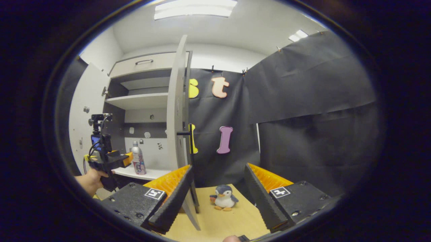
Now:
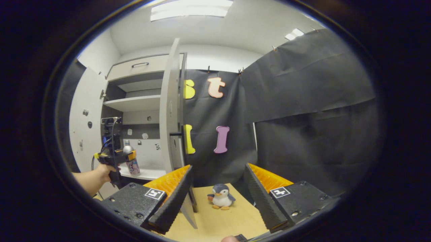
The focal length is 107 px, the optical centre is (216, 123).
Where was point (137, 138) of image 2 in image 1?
[139, 137]
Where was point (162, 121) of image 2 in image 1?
[169, 120]
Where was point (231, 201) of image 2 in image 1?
[234, 202]
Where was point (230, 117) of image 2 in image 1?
[234, 117]
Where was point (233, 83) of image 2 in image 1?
[237, 83]
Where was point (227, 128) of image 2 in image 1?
[231, 128]
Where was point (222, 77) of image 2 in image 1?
[225, 77]
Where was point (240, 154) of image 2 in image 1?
[243, 154]
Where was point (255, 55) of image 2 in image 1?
[259, 56]
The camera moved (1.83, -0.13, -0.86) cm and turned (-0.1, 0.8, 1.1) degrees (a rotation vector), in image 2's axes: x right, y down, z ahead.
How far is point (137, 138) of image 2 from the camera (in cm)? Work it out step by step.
Same point in image 1: (139, 137)
Lens distortion: too large to triangulate
Depth by eye ≈ 63.1 cm
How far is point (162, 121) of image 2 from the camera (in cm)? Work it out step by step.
Same point in image 1: (169, 120)
Lens distortion: too large to triangulate
Depth by eye ≈ 20.2 cm
